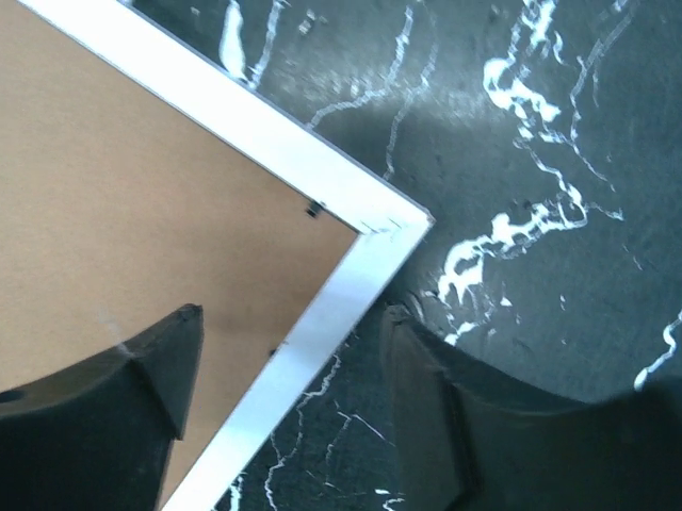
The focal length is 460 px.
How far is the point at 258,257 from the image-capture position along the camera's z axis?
0.582ft

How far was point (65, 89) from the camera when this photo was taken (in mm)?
165

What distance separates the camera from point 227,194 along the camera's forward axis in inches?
6.76

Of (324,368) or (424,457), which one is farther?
(324,368)

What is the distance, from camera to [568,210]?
0.18 m

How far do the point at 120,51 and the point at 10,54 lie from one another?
0.04 meters

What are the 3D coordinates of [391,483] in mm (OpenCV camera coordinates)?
(24, 109, 221)

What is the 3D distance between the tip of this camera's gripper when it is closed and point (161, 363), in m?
0.05

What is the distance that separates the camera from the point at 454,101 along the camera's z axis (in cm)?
17.5

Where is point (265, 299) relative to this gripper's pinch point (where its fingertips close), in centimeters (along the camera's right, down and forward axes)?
(-1.3, -0.2, 3.3)

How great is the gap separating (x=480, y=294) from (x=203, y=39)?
149 millimetres

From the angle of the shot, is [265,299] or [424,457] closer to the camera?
[424,457]

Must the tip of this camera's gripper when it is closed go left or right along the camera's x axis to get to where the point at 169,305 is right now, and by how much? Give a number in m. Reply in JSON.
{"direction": "left", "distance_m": 0.054}

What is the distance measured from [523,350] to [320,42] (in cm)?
15.0

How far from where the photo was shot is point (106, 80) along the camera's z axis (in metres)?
0.17

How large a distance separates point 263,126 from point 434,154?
6.6 cm

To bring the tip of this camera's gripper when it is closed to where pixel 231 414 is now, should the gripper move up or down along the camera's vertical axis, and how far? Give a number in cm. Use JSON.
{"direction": "down", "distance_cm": 4.9}

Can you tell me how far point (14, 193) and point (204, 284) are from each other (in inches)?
3.29

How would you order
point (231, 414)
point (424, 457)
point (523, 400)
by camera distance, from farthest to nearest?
point (231, 414) > point (424, 457) > point (523, 400)

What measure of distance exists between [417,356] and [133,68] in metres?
0.14

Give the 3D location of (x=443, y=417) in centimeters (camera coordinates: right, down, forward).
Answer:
(1.8, 2.9, 8.3)

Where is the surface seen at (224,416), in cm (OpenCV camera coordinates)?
(-5.0, 6.9, 19.4)

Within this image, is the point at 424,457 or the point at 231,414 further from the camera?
the point at 231,414

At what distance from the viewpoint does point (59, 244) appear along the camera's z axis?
18.1 cm

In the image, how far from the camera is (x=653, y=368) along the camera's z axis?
0.20 metres

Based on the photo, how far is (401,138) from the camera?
0.589ft

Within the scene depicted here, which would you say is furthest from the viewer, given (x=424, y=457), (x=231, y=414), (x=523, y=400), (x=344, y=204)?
(x=231, y=414)
